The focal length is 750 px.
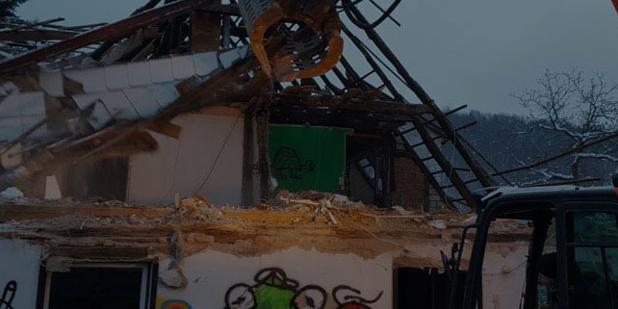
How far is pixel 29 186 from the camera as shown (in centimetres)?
1054

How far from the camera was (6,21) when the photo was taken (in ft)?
46.6

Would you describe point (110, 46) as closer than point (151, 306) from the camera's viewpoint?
No

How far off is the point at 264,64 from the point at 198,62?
307 cm

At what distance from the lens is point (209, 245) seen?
8.87 m

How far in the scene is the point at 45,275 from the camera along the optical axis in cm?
849

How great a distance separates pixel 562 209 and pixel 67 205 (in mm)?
6072

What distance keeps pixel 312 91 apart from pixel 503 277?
5038 mm

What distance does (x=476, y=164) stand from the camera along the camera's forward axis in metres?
13.7

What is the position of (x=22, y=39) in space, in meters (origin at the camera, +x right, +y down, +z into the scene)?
(-4.85, -1.96, 13.00)

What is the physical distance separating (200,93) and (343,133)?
3591 millimetres

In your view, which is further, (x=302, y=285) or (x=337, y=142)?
(x=337, y=142)

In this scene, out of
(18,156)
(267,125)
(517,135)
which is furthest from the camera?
(517,135)

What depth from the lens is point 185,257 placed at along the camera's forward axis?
8.80 meters

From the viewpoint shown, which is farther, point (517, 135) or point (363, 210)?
point (517, 135)

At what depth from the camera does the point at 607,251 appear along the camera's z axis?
14.3ft

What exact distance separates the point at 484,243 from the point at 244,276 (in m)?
4.42

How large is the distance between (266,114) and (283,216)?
4.17 m

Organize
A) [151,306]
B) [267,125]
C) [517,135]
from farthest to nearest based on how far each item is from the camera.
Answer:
[517,135] > [267,125] > [151,306]

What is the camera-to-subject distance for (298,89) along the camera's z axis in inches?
506

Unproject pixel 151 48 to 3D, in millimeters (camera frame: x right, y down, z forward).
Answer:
(-2920, -1983, 14083)

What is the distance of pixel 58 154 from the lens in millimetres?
10872

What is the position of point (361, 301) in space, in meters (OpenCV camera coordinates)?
(0.65, 1.79, 9.26)
